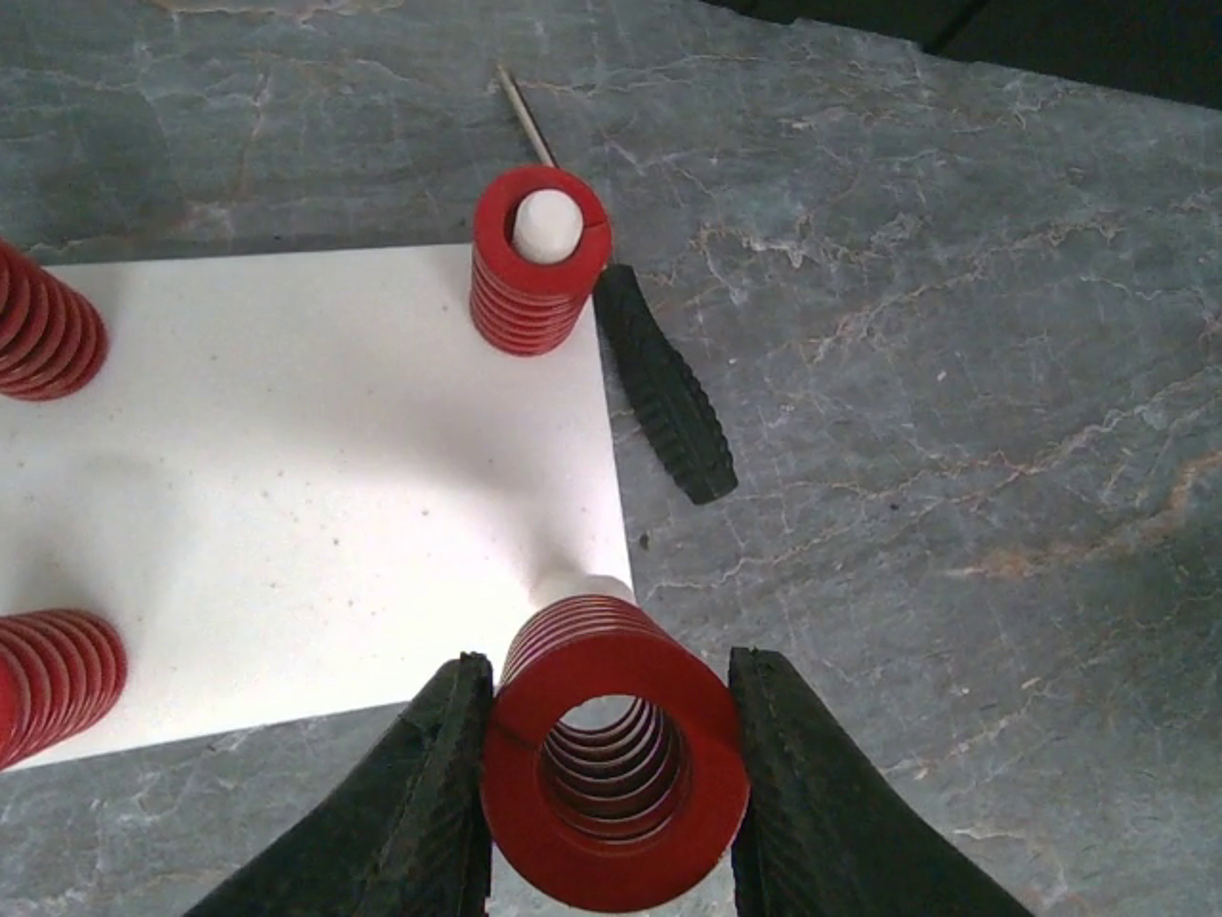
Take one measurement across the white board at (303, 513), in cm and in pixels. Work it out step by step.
Actual span ≈ 12.1 cm
Opposite edges: (267, 257), (332, 711)
Span in the image = √((332 − 267)² + (711 − 257)²) = 459 px
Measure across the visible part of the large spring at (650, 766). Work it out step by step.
Actual span ≈ 2.9 cm
Opposite edges: (489, 726), (746, 790)
Span in the image = √((746 − 489)² + (790 − 726)²) = 265 px
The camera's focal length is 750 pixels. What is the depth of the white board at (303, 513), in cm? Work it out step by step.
Depth = focal length × actual span / span in the image = 750 × 12.1 / 459 = 19.8 cm
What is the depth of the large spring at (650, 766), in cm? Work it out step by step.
Depth = focal length × actual span / span in the image = 750 × 2.9 / 265 = 8.2 cm
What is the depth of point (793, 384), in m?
0.24
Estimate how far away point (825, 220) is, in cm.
24.8
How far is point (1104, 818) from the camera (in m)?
0.24
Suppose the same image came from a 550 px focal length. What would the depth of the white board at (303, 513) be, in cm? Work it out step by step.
Depth = focal length × actual span / span in the image = 550 × 12.1 / 459 = 14.5 cm
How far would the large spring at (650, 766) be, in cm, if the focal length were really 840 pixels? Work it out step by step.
Depth = focal length × actual span / span in the image = 840 × 2.9 / 265 = 9.2 cm
